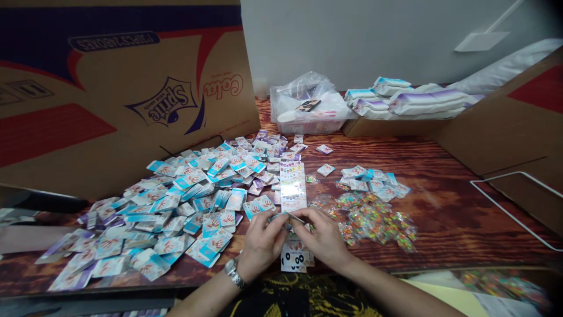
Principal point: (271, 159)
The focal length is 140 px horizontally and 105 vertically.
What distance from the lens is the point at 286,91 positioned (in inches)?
28.34

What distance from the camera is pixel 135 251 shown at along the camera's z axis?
359 mm

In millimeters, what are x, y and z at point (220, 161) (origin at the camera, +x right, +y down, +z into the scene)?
(-158, 9, 425)

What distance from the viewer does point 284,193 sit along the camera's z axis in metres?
0.430

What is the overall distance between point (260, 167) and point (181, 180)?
22.5 centimetres

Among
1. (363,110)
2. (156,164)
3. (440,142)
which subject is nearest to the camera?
(156,164)

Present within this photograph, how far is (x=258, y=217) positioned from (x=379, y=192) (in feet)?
1.340

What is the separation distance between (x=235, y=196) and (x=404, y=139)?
2.662ft

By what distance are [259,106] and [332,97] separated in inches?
18.42

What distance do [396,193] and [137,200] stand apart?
77.1 centimetres

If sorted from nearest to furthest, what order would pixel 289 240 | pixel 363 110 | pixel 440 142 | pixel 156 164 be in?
pixel 289 240 → pixel 156 164 → pixel 363 110 → pixel 440 142

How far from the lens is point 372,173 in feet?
1.501

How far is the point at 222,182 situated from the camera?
437 millimetres

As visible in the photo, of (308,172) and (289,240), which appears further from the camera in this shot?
(308,172)

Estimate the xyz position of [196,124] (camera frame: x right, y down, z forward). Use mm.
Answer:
(-254, -157, 465)

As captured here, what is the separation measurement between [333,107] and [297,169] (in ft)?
1.258

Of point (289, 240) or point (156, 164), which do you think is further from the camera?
point (156, 164)

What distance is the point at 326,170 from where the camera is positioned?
0.513m

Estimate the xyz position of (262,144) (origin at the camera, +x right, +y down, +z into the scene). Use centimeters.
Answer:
(-3.6, -7.4, 53.5)

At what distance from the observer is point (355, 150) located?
610 mm

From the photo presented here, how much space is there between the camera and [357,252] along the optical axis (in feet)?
1.153

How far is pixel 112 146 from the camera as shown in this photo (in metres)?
0.604
